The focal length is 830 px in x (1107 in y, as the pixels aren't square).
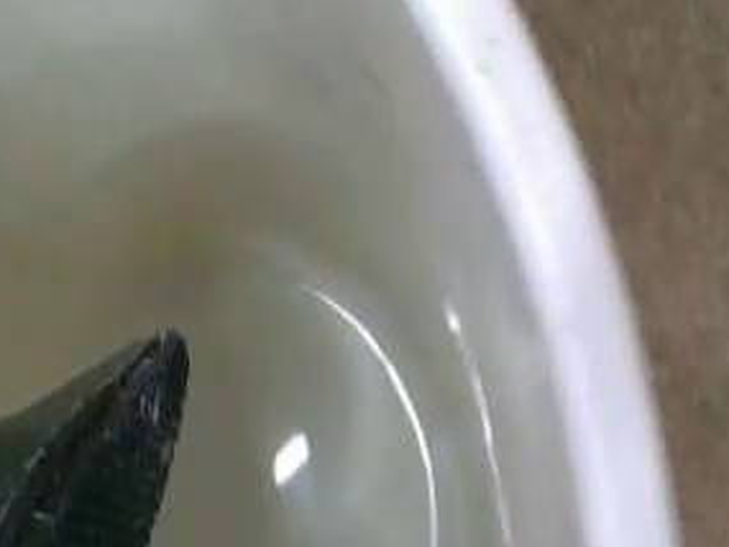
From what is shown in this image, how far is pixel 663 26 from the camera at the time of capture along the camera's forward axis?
14.43 inches

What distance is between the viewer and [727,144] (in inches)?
13.99

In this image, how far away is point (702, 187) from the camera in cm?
35.5

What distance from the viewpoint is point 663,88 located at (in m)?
0.36

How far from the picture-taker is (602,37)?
371 mm

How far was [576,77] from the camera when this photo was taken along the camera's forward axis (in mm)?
370

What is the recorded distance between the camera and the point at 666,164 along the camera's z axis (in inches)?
14.13

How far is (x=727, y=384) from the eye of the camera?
344 millimetres
